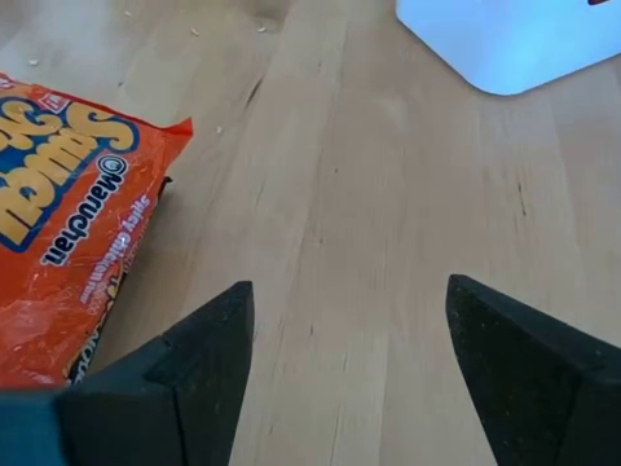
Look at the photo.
Query: does the spot at pixel <334, 326> sit closer to the lens than the spot at pixel <249, 201> does
Answer yes or no.
Result: Yes.
Query: does the spot at pixel <140, 267> sit closer to the lens than the spot at pixel <419, 58> does
Answer yes or no.
Result: Yes.
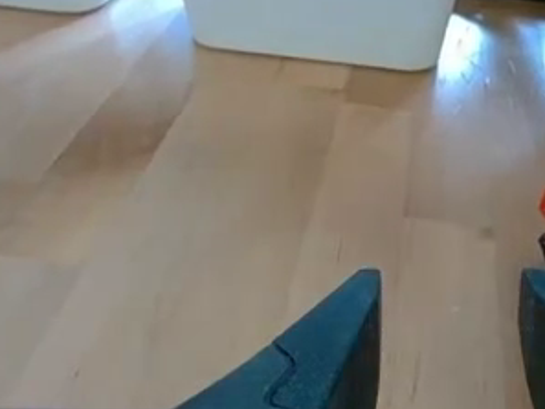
Query: does the spot at pixel <329, 77> sit closer to the lens than the spot at pixel <351, 376> does
Answer yes or no.
Result: No.
Query: does the spot at pixel <318, 85> sit closer to the lens than the spot at pixel <65, 382> does
Answer yes or no.
Result: No.
